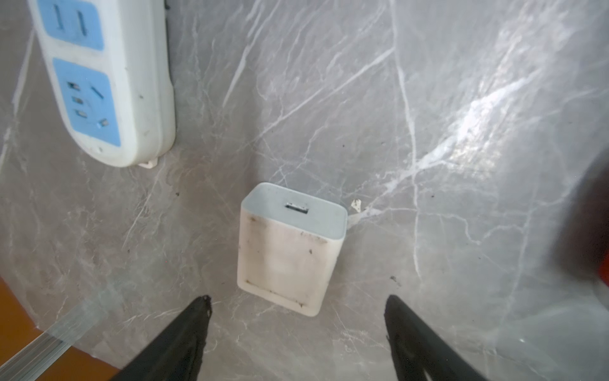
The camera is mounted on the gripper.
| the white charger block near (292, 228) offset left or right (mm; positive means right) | -3 |
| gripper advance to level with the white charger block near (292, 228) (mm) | 19 |
